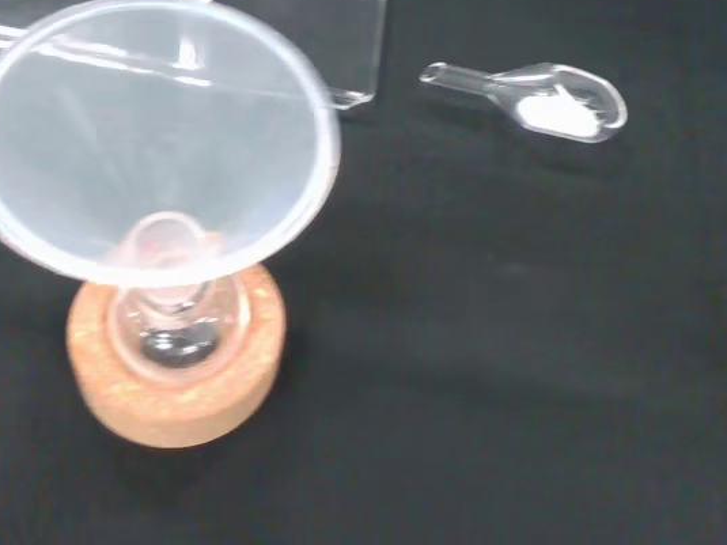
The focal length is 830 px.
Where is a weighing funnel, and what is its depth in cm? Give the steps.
Location: (534, 99)
Edges: (428, 68), (627, 117)
Apparent span = √((627 - 428)² + (117 - 68)²) = 205 px
True span ≈ 11.7 cm
Depth = focal length × true span / apparent span = 830 × 11.7 / 205 = 47.4 cm
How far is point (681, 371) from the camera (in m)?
0.40
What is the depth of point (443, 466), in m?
0.35
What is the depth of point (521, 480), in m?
0.36
